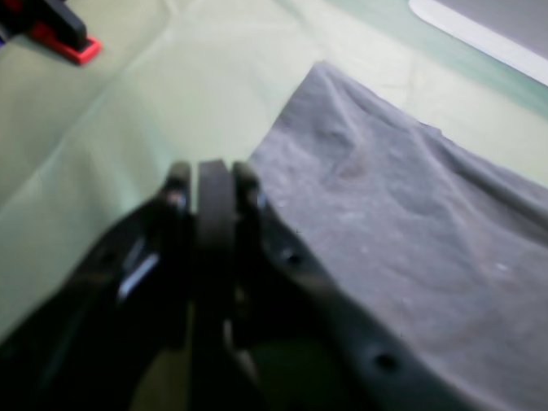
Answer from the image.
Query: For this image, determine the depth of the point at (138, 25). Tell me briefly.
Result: Its depth is about 16.6 inches.
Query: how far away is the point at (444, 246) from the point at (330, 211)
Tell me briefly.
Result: ~4.0 inches
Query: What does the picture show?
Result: A dark, blurry gripper is in front of a grey cloth lying on a pale green surface, with a red and black object in one corner.
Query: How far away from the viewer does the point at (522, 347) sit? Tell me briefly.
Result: 14.2 inches or so.
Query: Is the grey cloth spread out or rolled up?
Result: Spread out
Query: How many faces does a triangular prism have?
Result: Five faces
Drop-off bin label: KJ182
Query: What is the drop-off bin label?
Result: The drop-off bin label is KJ182.
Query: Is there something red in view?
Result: Yes, there is something red in view.
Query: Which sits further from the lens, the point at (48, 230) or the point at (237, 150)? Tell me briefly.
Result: That would be the point at (237, 150).
